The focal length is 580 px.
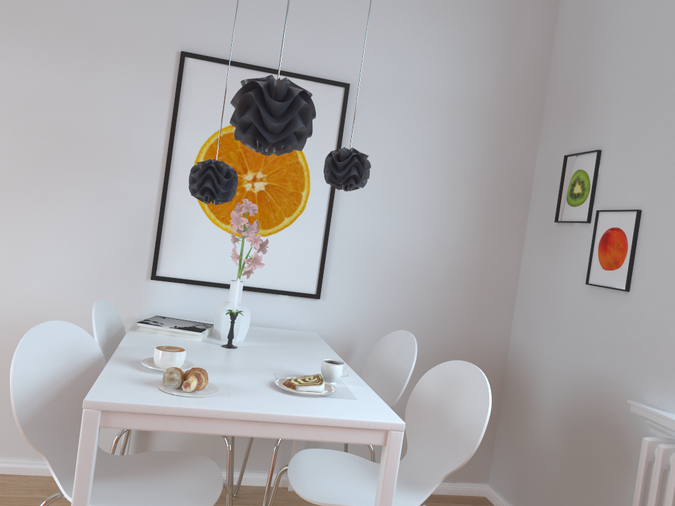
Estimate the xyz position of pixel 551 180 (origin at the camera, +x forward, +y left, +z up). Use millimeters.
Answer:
(2895, -1147, 329)

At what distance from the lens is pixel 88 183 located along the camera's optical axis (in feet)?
8.59

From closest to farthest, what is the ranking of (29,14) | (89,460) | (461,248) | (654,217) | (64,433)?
1. (89,460)
2. (64,433)
3. (654,217)
4. (29,14)
5. (461,248)

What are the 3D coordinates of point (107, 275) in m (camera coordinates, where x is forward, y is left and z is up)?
(2.65, 0.97, -0.13)

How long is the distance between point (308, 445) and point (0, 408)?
141 centimetres

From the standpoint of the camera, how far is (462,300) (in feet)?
9.86

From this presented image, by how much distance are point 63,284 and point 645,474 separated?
2.40m

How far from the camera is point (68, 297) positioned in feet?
8.61

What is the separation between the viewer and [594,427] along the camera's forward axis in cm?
237

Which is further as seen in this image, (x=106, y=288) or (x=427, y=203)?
(x=427, y=203)

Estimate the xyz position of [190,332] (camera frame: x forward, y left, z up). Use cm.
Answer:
(225, 50, -33)

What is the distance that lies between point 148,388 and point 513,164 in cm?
221

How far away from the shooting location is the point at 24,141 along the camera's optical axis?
2.56m

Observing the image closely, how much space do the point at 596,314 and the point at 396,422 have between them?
4.26 feet

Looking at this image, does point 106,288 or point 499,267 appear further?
point 499,267

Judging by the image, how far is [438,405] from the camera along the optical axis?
211 centimetres

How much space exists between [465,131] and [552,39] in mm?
684

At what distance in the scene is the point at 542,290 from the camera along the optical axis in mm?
2848

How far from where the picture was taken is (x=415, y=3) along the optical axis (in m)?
2.88

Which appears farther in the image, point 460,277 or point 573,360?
point 460,277

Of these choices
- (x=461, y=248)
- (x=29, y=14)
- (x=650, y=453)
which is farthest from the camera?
(x=461, y=248)

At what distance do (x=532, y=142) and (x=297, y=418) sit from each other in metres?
2.15

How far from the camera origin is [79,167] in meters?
2.61
